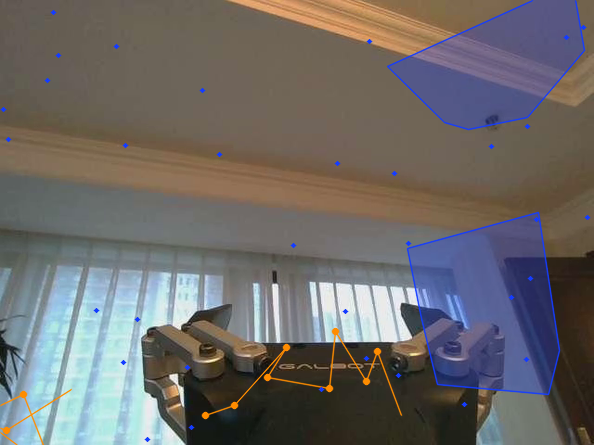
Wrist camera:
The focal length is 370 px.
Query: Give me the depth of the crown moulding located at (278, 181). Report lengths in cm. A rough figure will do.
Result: 217 centimetres
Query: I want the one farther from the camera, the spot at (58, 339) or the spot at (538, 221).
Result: The spot at (538, 221)
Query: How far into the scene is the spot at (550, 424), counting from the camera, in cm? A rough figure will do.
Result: 202 centimetres
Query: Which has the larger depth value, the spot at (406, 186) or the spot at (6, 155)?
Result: The spot at (406, 186)
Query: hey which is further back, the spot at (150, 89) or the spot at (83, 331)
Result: The spot at (83, 331)
